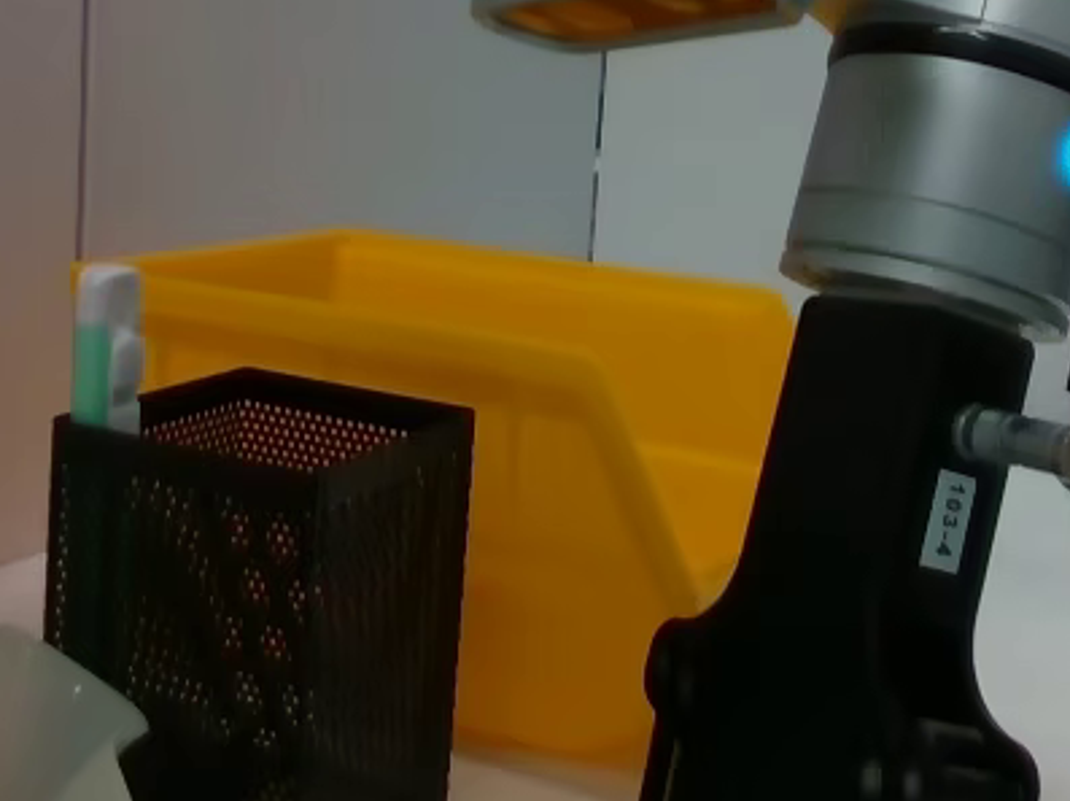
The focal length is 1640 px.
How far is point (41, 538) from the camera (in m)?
0.602
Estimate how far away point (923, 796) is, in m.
0.275
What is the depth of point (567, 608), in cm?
45.4
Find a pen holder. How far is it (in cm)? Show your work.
Location: (270, 600)
Edge pixels: (47, 604), (457, 625)
Apparent size = sqrt((457 - 47)^2 + (625 - 604)^2) = 411 px
True size ≈ 9.6 cm
Distance from the camera = focal length * true size / apparent size = 1640 * 9.6 / 411 = 38.3 cm
